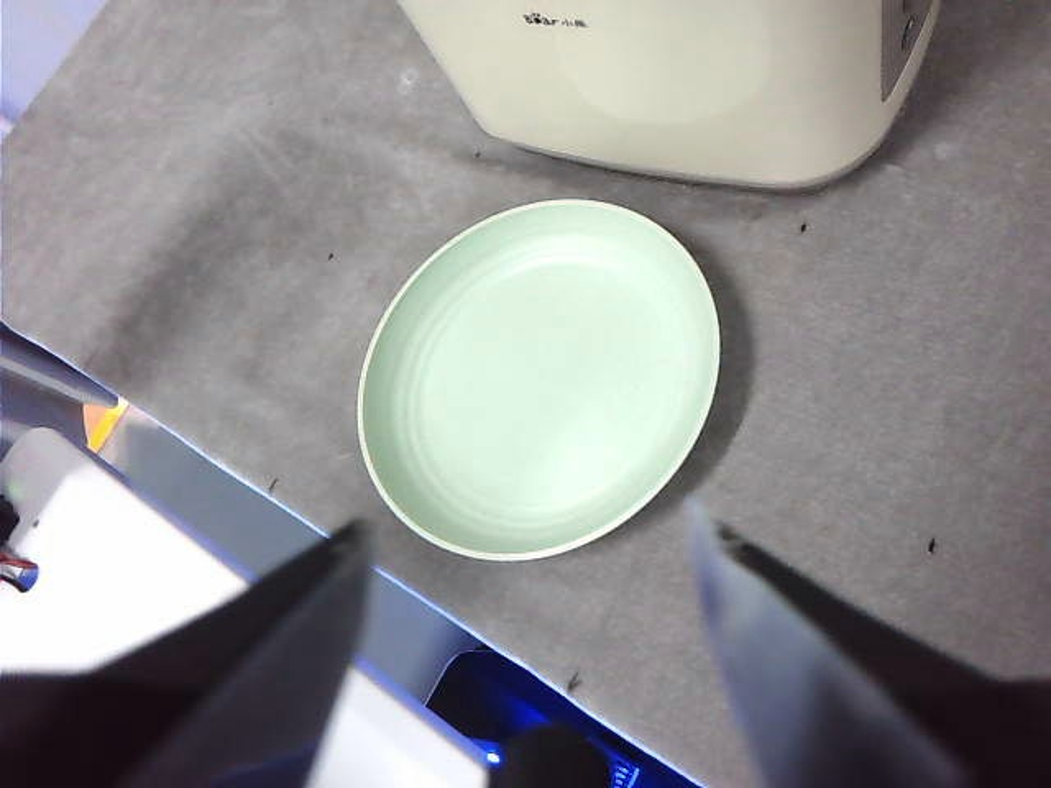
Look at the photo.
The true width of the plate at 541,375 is 19.8 cm.
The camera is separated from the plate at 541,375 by 39.2 cm.
